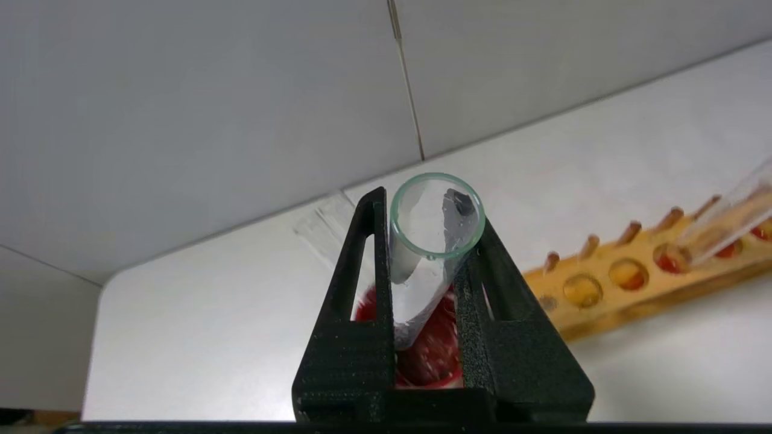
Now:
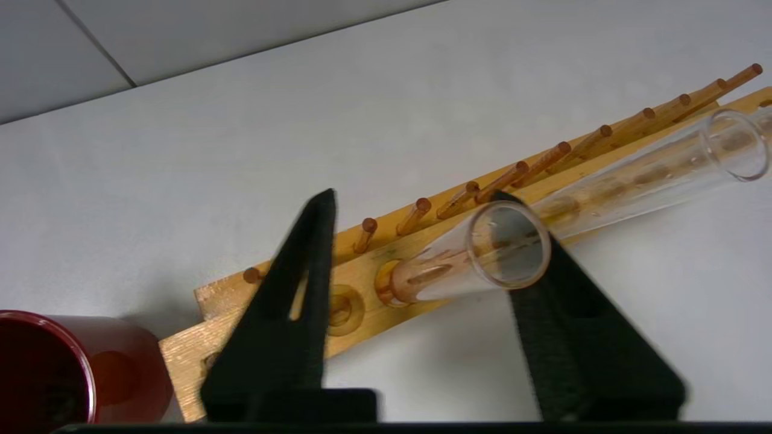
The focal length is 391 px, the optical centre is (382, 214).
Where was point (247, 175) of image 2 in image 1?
[507, 213]
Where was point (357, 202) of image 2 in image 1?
[596, 231]
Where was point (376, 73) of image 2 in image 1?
[597, 138]
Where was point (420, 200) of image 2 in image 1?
[674, 208]
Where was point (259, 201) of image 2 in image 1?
[518, 230]
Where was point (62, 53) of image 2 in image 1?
[399, 140]
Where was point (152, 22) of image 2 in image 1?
[451, 117]
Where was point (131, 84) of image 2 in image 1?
[422, 158]
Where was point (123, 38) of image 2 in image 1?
[432, 128]
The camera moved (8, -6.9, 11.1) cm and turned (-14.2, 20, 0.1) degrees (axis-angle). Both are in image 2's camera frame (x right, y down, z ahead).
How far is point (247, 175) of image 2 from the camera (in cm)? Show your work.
In image 1: (507, 213)
Lens distortion: small
With the camera's turn undone = (507, 213) rotated by (14.2, -20, -0.1) degrees = (367, 115)
Shift in x = 367 - 247 = 120 px
Pixels from centre = 367 - 382 = -15 px
Depth = (focal length * move right - pixels from centre * move ahead) / shift = (391 * 8 - (-15) * 11.1) / 120 = (3128 - (-166.5)) / 120 = 3294.5 / 120 = 27.5 cm
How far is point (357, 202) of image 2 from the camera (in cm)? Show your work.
In image 1: (596, 231)
Lens distortion: small
With the camera's turn undone = (596, 231) rotated by (14.2, -20, -0.1) degrees = (444, 135)
Shift in x = 444 - 357 = 87 px
Pixels from centre = 444 - 382 = 62 px
Depth = (focal length * move right - pixels from centre * move ahead) / shift = (391 * 8 - 62 * 11.1) / 87 = (3128 - 688.2) / 87 = 2439.8 / 87 = 28.0 cm
